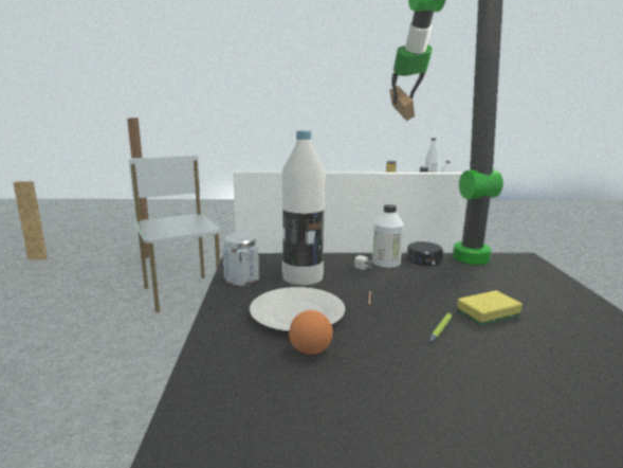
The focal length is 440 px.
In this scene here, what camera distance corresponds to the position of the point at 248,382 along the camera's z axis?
0.612m

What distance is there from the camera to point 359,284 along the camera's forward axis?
3.079ft

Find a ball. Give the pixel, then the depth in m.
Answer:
(310,331), 0.648 m

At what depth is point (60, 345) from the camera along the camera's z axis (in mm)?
2251

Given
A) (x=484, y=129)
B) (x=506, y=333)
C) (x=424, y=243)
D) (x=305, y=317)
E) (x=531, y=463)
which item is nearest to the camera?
(x=531, y=463)

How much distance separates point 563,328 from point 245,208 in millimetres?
938

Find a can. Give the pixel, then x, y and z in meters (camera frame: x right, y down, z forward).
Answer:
(424, 253), at (0.263, 0.046, 1.035)

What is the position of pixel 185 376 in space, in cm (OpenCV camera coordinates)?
(-17.8, 20.1, 62.4)

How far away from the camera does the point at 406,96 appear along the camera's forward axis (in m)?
1.346

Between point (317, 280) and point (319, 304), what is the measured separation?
0.386 feet

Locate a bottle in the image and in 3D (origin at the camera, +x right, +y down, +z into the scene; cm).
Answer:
(303, 213), at (-1.7, -4.1, 88.6)

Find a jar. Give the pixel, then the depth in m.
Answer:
(240, 259), 0.895 m

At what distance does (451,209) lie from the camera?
4.712ft

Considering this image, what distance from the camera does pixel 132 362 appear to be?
2.118 m

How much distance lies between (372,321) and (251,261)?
0.916 feet

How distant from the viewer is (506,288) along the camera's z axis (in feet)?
3.045

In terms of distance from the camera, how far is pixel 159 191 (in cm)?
280.5

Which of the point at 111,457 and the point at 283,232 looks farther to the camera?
the point at 111,457

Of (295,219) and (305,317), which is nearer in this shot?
(305,317)

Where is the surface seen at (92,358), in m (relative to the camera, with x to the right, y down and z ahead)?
(-1.064, 0.604, 2.147)

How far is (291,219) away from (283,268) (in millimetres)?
116
